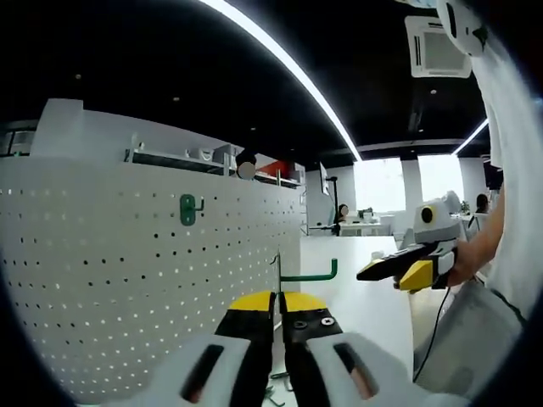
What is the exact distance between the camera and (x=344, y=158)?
516.3 cm

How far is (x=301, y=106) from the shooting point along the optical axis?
2.79 m

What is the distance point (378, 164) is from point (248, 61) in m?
4.73

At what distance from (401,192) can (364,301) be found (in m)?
5.30

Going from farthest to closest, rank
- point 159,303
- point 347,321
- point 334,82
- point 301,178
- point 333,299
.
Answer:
point 301,178
point 334,82
point 333,299
point 347,321
point 159,303

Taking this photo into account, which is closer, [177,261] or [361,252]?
[177,261]

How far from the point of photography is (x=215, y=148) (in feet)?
9.79

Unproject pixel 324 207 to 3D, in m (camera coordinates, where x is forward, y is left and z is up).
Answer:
(5.049, -1.458, -0.005)

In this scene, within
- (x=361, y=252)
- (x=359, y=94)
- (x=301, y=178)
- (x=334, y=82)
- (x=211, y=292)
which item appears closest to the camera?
(x=211, y=292)

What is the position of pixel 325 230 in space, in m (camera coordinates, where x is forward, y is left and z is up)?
(2.238, -0.662, -0.298)

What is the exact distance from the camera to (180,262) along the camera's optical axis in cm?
21.7

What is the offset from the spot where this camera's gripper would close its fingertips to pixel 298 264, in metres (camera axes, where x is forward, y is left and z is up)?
(0.378, -0.073, -0.116)

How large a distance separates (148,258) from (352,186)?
554.8 cm

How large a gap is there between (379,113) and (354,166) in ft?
7.94

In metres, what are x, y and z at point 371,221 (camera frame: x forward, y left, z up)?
(3.358, -2.031, -0.305)

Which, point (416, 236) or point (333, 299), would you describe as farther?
point (333, 299)

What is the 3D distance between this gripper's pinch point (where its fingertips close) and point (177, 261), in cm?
16.1

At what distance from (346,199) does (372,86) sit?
11.615 feet

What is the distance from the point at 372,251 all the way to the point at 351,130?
3425 mm

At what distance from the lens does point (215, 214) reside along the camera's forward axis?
0.909 feet

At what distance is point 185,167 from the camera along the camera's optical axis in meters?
2.52

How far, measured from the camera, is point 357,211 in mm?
3705

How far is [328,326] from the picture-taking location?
0.199ft

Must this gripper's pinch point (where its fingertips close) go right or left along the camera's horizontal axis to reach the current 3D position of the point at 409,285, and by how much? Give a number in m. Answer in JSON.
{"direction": "right", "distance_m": 0.128}

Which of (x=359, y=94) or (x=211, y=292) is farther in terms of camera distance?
(x=359, y=94)

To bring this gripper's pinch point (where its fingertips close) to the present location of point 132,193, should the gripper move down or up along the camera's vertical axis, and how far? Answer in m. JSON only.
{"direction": "up", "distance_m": 0.067}

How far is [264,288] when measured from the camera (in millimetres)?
370
